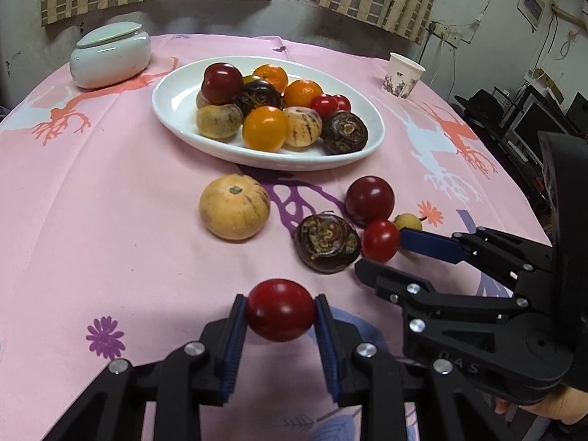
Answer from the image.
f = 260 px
Question: I'm about to grab the red tomato at column 280, row 308. How wide is it in cm?
Answer: 3.0

Question: What's the z-distance of the orange fruit at column 301, row 92 from the camera in cm?
Answer: 23.5

Question: Guess how far the red tomato at column 280, row 308 is from the lens. Use cm.
Answer: 10.4

